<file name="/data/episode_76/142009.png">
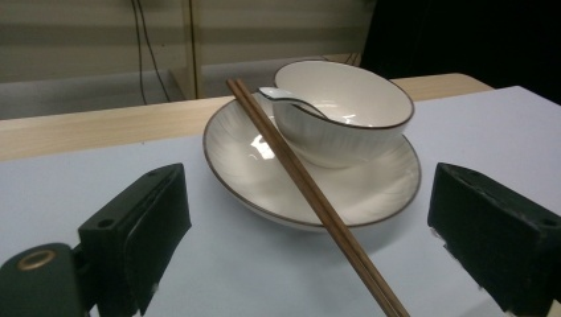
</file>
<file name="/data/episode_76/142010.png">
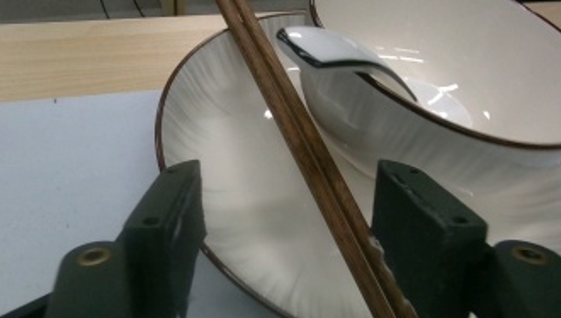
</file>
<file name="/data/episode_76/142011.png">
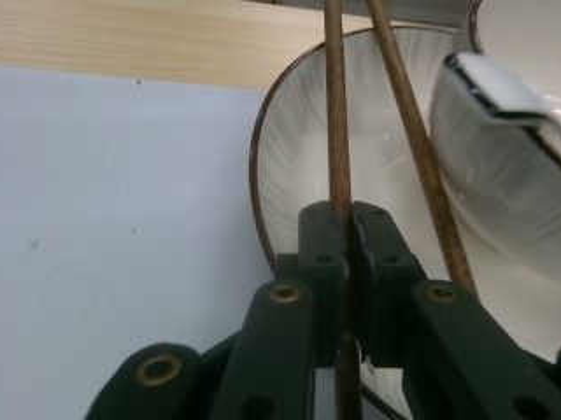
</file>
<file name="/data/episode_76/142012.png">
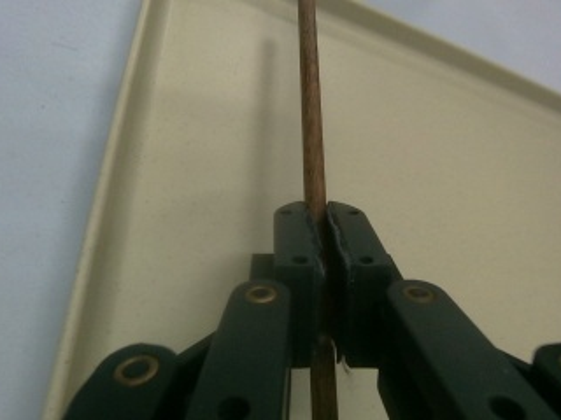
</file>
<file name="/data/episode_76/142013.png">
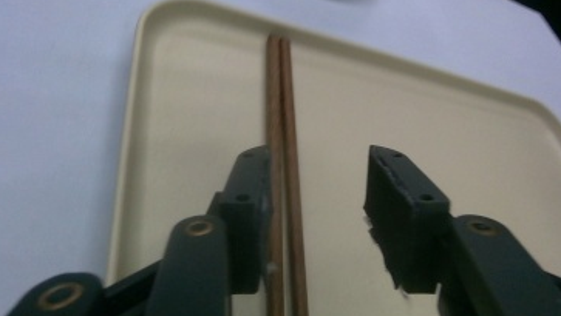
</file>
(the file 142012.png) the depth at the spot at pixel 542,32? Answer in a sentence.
The camera is separated from the spot at pixel 542,32 by 35.5 cm.
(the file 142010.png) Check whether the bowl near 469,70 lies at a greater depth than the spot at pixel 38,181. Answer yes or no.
yes
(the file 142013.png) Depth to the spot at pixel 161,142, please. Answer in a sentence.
The camera sees the spot at pixel 161,142 at a depth of 14.7 cm.
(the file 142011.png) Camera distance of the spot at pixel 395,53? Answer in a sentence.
The spot at pixel 395,53 appears at a camera distance of 14.8 cm.
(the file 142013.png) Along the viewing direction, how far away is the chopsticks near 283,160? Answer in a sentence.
Seen from the camera, the chopsticks near 283,160 lies at a depth of 16.9 cm.
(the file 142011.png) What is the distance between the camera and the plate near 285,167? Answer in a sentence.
The camera is separated from the plate near 285,167 by 13.8 cm.
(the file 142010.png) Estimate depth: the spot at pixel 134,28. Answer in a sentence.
The spot at pixel 134,28 appears at a camera distance of 25.9 cm.
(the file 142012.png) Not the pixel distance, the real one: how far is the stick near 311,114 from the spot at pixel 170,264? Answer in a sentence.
Taking depth into account, the stick near 311,114 and the spot at pixel 170,264 are 6.4 cm apart.
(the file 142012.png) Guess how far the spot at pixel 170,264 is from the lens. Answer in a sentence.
The spot at pixel 170,264 sits 11.1 cm from the camera.
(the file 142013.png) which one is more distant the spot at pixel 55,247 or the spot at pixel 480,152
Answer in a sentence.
Of the spot at pixel 55,247 and the spot at pixel 480,152, the one farther from the camera is the spot at pixel 480,152.
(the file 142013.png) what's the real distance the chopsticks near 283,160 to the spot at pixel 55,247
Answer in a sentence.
As the crow flies, the chopsticks near 283,160 to the spot at pixel 55,247 is 10.0 cm.
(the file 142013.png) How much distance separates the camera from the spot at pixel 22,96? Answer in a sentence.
The z-distance from the camera to the spot at pixel 22,96 is 13.5 cm.
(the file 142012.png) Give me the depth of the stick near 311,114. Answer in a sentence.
Measured from the camera, the stick near 311,114 is 12.3 cm away.
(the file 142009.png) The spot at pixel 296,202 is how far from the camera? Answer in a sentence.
The spot at pixel 296,202 sits 22.0 cm from the camera.
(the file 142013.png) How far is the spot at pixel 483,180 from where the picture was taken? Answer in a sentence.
The z-distance from the camera to the spot at pixel 483,180 is 23.8 cm.
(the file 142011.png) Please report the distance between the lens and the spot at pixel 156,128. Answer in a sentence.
The distance from the camera to the spot at pixel 156,128 is 16.0 cm.
